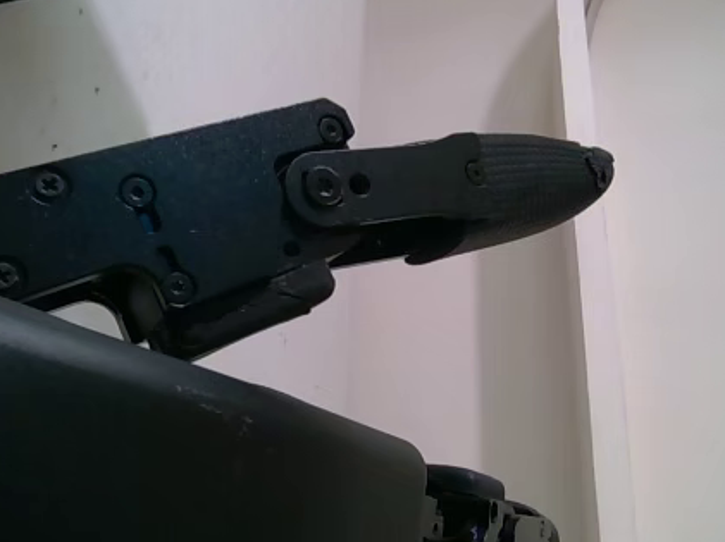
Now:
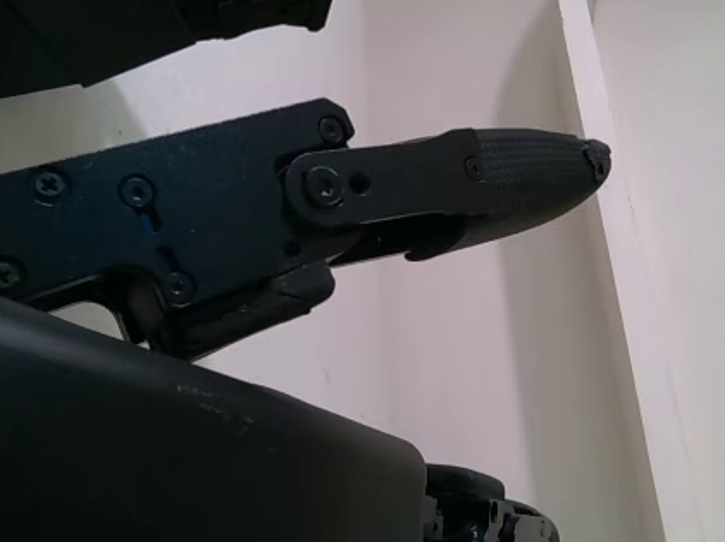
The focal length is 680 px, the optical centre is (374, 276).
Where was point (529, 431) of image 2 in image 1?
[485, 427]
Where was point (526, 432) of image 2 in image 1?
[482, 428]
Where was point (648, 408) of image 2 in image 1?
[597, 411]
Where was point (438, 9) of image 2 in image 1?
[443, 8]
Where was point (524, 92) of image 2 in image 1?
[518, 98]
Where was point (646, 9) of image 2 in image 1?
[644, 30]
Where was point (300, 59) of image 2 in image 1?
[294, 33]
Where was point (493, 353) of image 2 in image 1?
[459, 349]
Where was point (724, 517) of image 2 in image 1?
[661, 526]
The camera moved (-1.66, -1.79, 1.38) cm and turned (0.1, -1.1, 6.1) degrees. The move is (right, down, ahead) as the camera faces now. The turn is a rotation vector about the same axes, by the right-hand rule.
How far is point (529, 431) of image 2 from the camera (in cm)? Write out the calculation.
Match in image 1: (485, 427)
Lens distortion: small
With the camera's turn undone = (485, 427) rotated by (-0.1, 1.1, -6.1) degrees = (514, 415)
Parallax in y = 415 - 431 = -16 px
Pixels from centre = 415 - 276 = 139 px
Depth = (focal length * move down - pixels from centre * move ahead) / parallax = (680 * (-1.79) - 139 * 1.38) / (-16) = (-1217.2 - 191.82) / (-16) = -1409.02 / (-16) = 88.1 cm
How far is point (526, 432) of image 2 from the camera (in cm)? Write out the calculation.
Match in image 1: (482, 428)
Lens distortion: small
With the camera's turn undone = (482, 428) rotated by (-0.1, 1.1, -6.1) degrees = (511, 417)
Parallax in x = 511 - 526 = -15 px
Pixels from centre = 511 - 374 = 137 px
Depth = (focal length * move right - pixels from centre * move ahead) / parallax = (680 * (-1.66) - 137 * 1.38) / (-15) = (-1128.8 - 189.06) / (-15) = -1317.86 / (-15) = 87.9 cm
